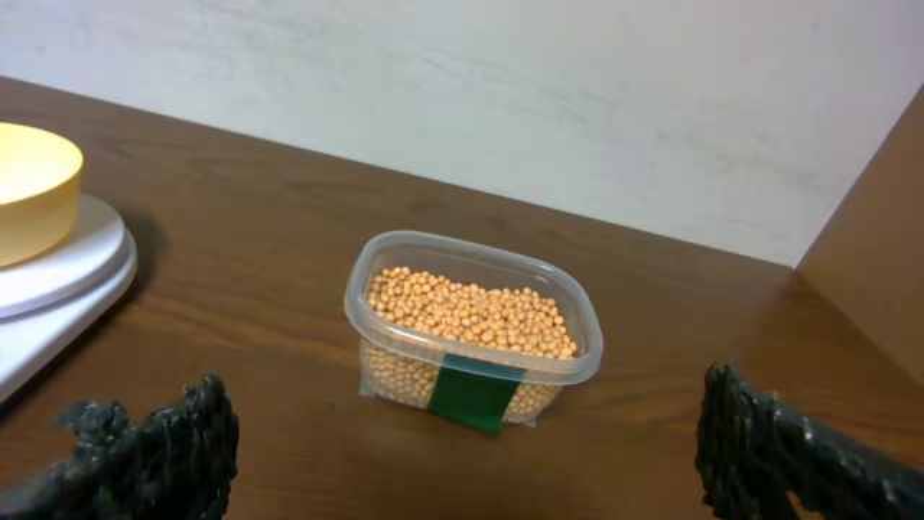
Q: Which vertical edge of the picture, left or right, is furthest from the scale at <62, 228>?
A: right
Q: Hit the scale at <62, 228> sideways toward the nearest side edge of the frame. Which way is that, right or left?
A: left
